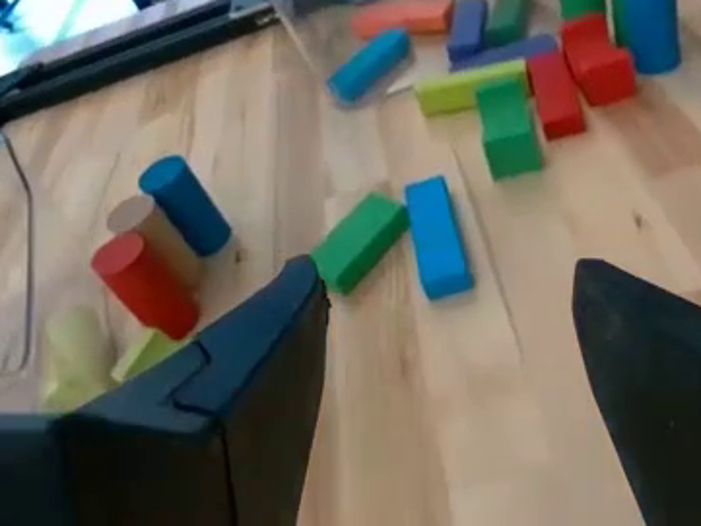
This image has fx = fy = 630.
Operator: hey, quick one: which side does the green bar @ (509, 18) need to scoot toward to be centred horizontally in the picture?
(A) left
(B) right
Robot: (A)
Operator: Gripper fingertips to the blue block @ (428, 198), straight line: more than 150 mm?
(A) No
(B) Yes
Robot: (B)
Operator: is the green bar down or up from the blue block @ (428, 198) in the photo? select one
(A) down
(B) up
Robot: (B)
